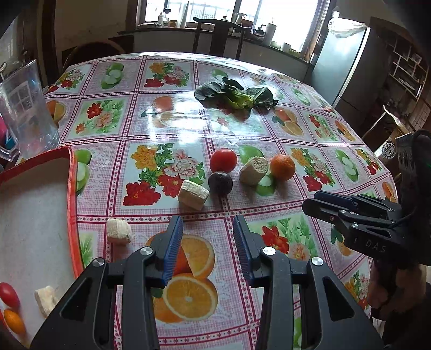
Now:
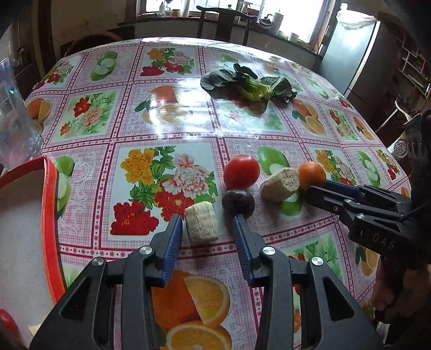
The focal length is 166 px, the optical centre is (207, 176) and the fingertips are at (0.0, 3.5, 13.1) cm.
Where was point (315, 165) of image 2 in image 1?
[284, 157]
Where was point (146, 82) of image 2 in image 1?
[149, 93]
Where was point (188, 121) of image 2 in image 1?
[184, 125]
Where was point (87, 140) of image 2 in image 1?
[102, 137]
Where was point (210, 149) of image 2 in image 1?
[200, 146]
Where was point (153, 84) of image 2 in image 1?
[155, 94]
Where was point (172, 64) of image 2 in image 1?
[171, 78]
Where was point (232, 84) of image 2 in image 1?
[221, 95]
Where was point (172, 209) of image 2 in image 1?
[171, 187]
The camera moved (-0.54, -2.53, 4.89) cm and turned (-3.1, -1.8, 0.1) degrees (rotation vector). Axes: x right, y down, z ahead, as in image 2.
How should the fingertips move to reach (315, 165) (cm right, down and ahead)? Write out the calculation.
Match in image 1: (284, 157)
Lens distortion: too large to triangulate
Depth: about 14.8 cm
Right of the camera: about 11.3 cm
Down from the camera: about -1.1 cm
From the fingertips = (right, down, depth) - fingertips = (11.3, -1.1, 14.8) - (0.0, 3.5, 13.1) = (11.3, -4.6, 1.7) cm
Between the fingers? no
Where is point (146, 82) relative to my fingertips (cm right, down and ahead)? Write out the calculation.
Match in image 1: (149, 93)
Lens distortion: too large to triangulate
Depth: about 21.9 cm
Right of the camera: about -9.7 cm
Down from the camera: about -14.8 cm
From the fingertips = (right, down, depth) - fingertips = (-9.7, -14.8, 21.9) - (0.0, 3.5, 13.1) = (-9.7, -18.3, 8.8) cm
Between the fingers? no
